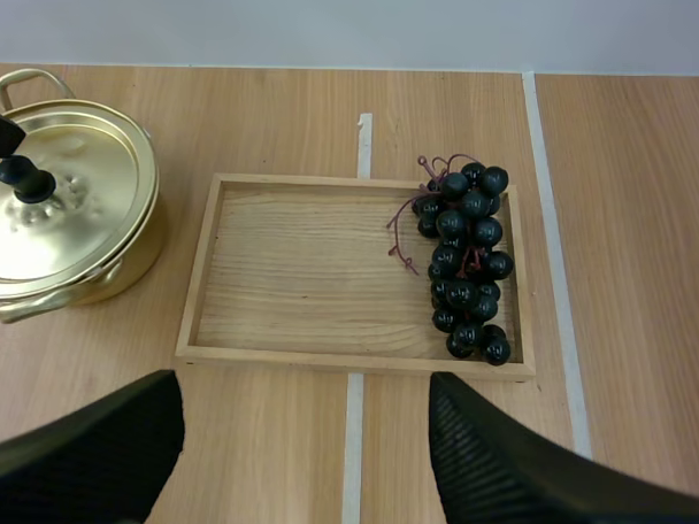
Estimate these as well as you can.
Tell me how far into the scene the point at column 439, row 103 sits, measured from the camera.
44.2 centimetres or so.
From this vantage point, how far off is the point at column 313, row 387?
About 33.7 centimetres.
Let me check the distance from the point at column 264, row 385 to the tray at column 296, row 277.
Approximately 8.8 centimetres.
How far is the point at column 214, row 494 from me, looking through this camera?
Estimated at 30.9 centimetres.
What's the z-distance of the tray at column 296, row 277 from the camera?
36.4 centimetres or so.
